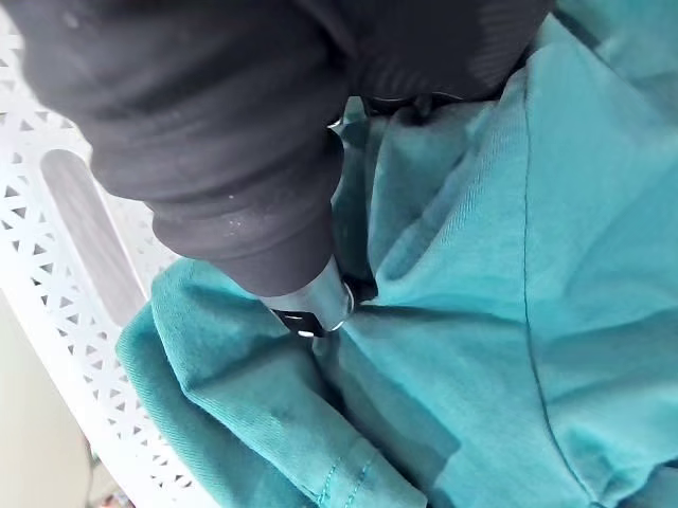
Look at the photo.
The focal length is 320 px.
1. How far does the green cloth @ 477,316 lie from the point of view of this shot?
Looks like 0.096m.
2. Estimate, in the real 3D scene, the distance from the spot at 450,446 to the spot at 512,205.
It's about 0.074m.
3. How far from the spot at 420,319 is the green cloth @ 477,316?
Estimated: 0.016m.
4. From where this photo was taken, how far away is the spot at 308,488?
Maybe 0.094m.
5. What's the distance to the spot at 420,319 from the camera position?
The spot at 420,319 sits about 0.099m away.
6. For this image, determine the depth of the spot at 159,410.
Close to 0.101m.
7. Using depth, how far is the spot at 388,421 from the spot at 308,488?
Around 0.030m.
